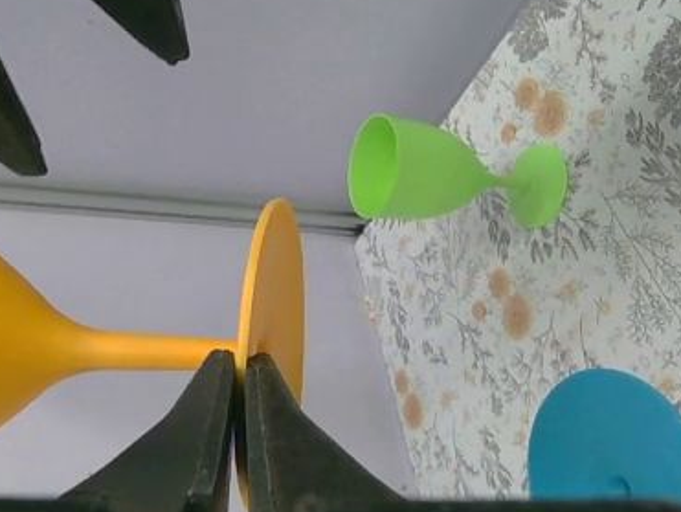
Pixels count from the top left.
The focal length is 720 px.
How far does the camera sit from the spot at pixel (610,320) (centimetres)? 57.7 centimetres
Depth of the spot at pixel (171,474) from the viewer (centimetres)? 8.2 centimetres
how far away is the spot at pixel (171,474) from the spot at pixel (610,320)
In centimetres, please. 54.5 centimetres
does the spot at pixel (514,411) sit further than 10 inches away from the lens yes
